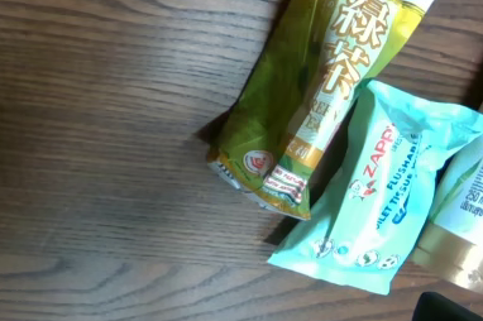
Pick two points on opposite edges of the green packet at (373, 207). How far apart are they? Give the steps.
Actual size ≈ 11.8 cm
Endpoints: (335, 282), (429, 101)
Size in the image = √((429 − 335)² + (282 − 101)²) = 204 px
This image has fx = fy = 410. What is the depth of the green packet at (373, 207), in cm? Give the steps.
Distance from the camera = focal length × actual size ÷ size in the image = 410 × 11.8 ÷ 204 = 23.7 cm
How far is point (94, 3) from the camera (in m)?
0.207
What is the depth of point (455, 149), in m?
0.223
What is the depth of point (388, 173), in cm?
21.2
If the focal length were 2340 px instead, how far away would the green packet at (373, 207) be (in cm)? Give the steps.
Distance from the camera = focal length × actual size ÷ size in the image = 2340 × 11.8 ÷ 204 = 135.4 cm
